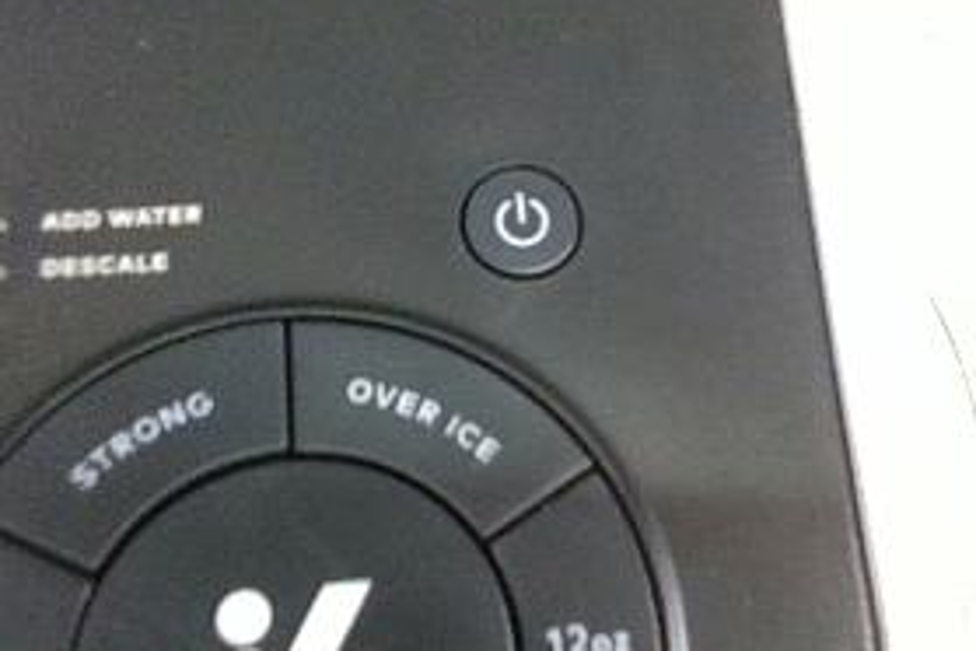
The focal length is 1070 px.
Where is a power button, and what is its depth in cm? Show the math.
Position in the image: (522, 225)
Edges: (463, 222), (578, 222)
Size in pixels = 578 - 463 = 115 px
True size ~ 1.2 cm
Distance = focal length * true size / size in pixels = 1070 * 1.2 / 115 = 11.2 cm
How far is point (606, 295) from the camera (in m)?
0.11
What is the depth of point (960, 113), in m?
0.47
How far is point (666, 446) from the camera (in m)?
0.10
